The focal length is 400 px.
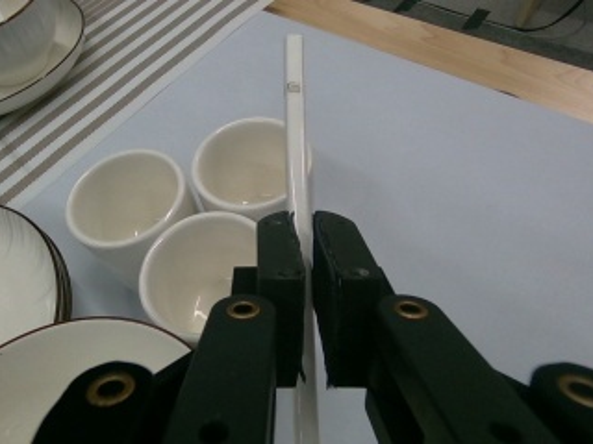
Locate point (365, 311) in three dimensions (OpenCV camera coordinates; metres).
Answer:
(0.013, 0.017, 0.077)

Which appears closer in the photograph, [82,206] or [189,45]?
[82,206]

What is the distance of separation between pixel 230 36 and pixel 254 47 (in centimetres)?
3.2

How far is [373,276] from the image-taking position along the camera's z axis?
0.076m

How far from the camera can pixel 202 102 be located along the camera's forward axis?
33.7cm

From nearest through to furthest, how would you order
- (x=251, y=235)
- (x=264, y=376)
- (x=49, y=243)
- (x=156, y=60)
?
(x=264, y=376) < (x=251, y=235) < (x=49, y=243) < (x=156, y=60)

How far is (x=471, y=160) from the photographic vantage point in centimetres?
29.0

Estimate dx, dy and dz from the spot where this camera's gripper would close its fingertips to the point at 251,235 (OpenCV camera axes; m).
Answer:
(-0.023, 0.000, 0.079)

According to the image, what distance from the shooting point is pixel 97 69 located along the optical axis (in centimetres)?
37.1

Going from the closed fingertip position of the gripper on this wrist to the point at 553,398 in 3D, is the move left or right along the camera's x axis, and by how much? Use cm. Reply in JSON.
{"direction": "right", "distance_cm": 3.3}

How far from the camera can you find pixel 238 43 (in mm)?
380

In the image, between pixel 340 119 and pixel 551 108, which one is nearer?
pixel 340 119

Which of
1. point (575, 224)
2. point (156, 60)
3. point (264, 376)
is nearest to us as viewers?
point (264, 376)

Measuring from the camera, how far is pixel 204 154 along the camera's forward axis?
8.53 inches

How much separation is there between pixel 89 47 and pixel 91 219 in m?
0.268

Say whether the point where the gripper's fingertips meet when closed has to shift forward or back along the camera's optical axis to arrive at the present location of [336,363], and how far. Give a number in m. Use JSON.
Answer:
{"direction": "back", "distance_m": 0.033}

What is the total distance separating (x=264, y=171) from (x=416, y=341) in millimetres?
196

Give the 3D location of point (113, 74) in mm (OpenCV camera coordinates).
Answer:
(-171, -138, 365)

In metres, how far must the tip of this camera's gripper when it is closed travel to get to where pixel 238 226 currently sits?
0.086

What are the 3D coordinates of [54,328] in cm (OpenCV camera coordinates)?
(-9.3, 4.1, 14.9)

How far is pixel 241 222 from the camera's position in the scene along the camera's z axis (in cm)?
19.0

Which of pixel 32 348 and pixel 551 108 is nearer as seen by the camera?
pixel 32 348

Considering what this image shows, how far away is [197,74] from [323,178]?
0.165 m

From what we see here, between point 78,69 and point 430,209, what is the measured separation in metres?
0.345

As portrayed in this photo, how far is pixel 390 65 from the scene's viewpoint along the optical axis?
350 mm

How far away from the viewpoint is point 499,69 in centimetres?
37.0

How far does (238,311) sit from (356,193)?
217 mm
